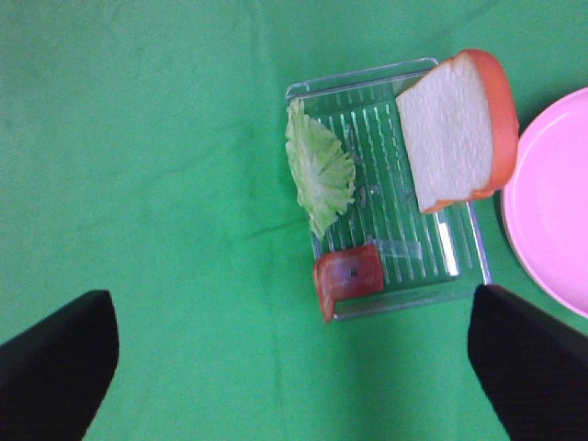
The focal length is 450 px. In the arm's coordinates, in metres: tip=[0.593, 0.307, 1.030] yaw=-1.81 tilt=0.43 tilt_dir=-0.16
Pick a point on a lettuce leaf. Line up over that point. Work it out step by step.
Lettuce leaf: at (321, 179)
Where the gripper would land: (296, 257)
Offset right in the image ≈ 0.022 m
Offset up in the image ≈ 0.070 m
Image right, in the arm's axes = (cos(yaw), sin(yaw)) = (cos(-1.81), sin(-1.81)) = (-0.237, -0.972)
Image up, in the arm's axes = (-sin(yaw), cos(yaw)) = (0.972, -0.237)
Move = offset right · image right + offset up · image up = 0.022 · (-0.237, -0.972) + 0.070 · (0.972, -0.237) = (0.063, -0.038) m
New position = tip + move = (0.593, 0.307) + (0.063, -0.038) = (0.656, 0.269) m
Length of the move = √(0.063² + (-0.038)²) = 0.074 m
Lined up before moving (within 0.02 m)? 0.074 ≥ 0.02, so no
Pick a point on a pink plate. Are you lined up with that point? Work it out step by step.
Pink plate: at (560, 211)
Where the gripper would land: (296, 257)
Offset right in the image ≈ 0.235 m
Offset up in the image ≈ 0.045 m
Image right, in the arm's axes = (cos(yaw), sin(yaw)) = (cos(-1.81), sin(-1.81)) = (-0.237, -0.972)
Image up, in the arm's axes = (-sin(yaw), cos(yaw)) = (0.972, -0.237)
Move = offset right · image right + offset up · image up = 0.235 · (-0.237, -0.972) + 0.045 · (0.972, -0.237) = (-0.012, -0.239) m
New position = tip + move = (0.593, 0.307) + (-0.012, -0.239) = (0.581, 0.068) m
Length of the move = √((-0.012)² + (-0.239)²) = 0.239 m
Lined up (within 0.02 m)? 0.239 ≥ 0.02, so no
